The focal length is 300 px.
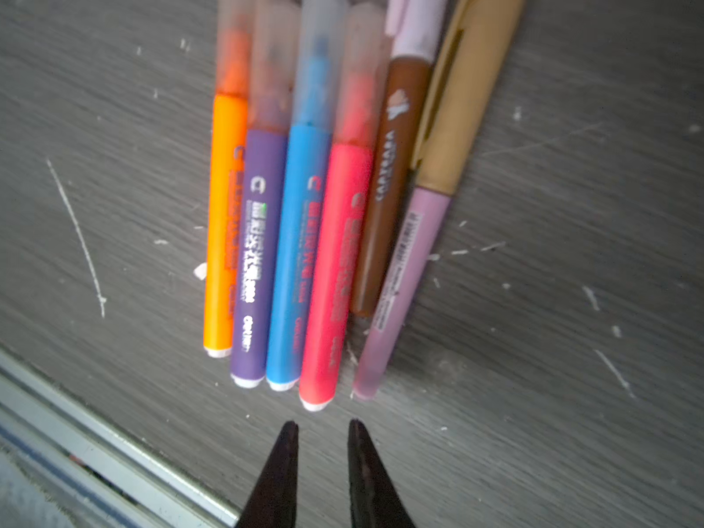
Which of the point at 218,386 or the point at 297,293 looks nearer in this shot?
the point at 297,293

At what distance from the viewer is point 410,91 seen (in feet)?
0.300

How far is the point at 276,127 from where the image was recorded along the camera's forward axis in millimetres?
99

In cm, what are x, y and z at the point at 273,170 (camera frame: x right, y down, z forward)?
(-2.8, -3.1, 10.2)

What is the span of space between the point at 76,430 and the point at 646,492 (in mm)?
291

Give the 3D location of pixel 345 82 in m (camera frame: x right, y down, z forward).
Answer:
(-0.003, -0.053, 0.093)

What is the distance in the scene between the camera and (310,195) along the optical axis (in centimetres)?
10.2

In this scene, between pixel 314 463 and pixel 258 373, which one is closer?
pixel 258 373

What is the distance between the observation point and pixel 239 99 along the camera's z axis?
99mm

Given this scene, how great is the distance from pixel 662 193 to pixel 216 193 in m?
0.143

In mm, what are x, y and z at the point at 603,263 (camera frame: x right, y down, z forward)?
(80, 0, 103)

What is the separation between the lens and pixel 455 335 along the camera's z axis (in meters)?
0.116

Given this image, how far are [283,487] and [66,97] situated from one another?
176mm

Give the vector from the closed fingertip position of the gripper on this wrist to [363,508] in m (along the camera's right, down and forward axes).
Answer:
(0.012, 0.000, -0.028)

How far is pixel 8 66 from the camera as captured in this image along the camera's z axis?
0.417 feet

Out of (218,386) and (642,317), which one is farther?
(218,386)

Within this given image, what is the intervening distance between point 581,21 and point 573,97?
18 millimetres

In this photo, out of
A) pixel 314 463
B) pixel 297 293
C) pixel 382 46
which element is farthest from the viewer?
pixel 314 463

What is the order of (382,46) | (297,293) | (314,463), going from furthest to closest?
(314,463)
(297,293)
(382,46)

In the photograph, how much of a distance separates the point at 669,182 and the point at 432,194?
6.7cm

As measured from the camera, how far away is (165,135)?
0.120 metres

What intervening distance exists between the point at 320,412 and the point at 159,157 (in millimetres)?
129

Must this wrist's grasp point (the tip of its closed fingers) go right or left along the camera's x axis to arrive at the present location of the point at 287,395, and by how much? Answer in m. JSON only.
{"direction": "left", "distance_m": 0.021}

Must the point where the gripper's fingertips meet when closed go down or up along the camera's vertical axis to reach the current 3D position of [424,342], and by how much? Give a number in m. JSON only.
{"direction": "up", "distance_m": 0.022}

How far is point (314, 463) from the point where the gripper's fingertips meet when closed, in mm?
65

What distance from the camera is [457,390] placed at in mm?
121

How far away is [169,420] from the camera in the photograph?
15.7 centimetres
